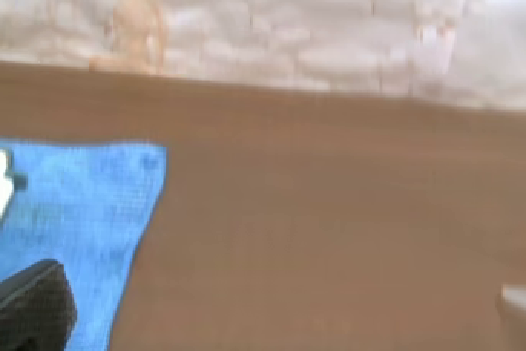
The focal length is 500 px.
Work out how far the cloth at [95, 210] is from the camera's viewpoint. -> 14.8 inches.
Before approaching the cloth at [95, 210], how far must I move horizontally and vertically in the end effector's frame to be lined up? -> Left by 6.6 inches; down by 6.5 inches.
